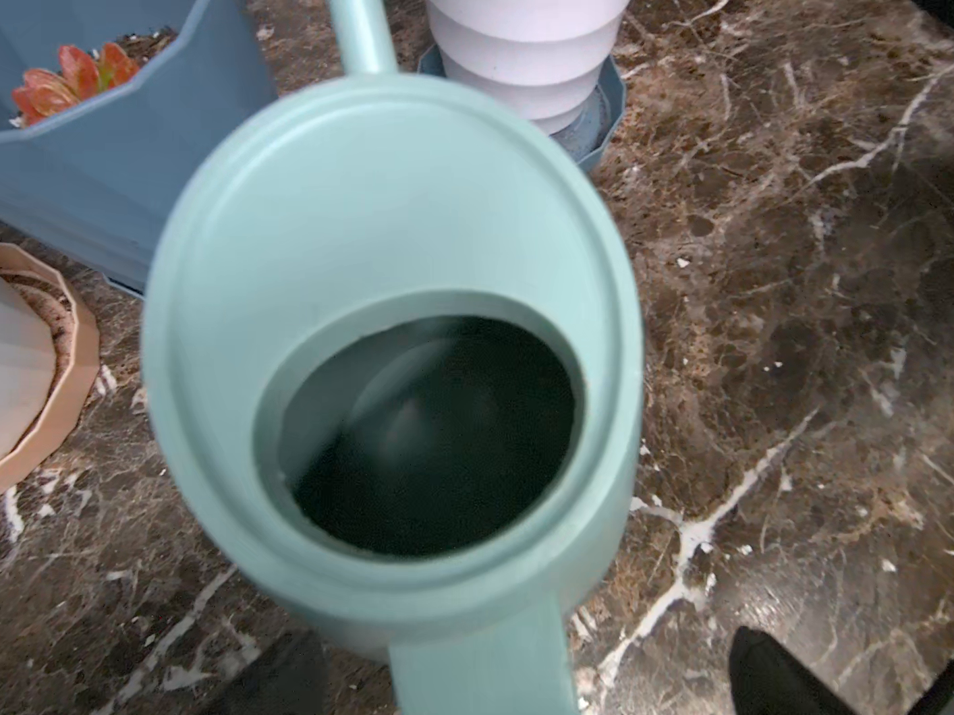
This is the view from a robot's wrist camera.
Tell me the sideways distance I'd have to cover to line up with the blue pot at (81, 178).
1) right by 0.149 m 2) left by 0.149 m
2)
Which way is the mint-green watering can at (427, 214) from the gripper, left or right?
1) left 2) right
1)
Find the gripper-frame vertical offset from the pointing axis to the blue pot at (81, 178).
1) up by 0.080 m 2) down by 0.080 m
1)
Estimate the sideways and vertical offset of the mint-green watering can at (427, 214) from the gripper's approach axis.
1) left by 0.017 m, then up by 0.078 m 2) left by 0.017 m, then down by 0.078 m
1)
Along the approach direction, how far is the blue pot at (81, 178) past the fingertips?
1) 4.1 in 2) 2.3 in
1)
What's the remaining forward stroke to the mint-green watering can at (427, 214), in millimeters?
22 mm
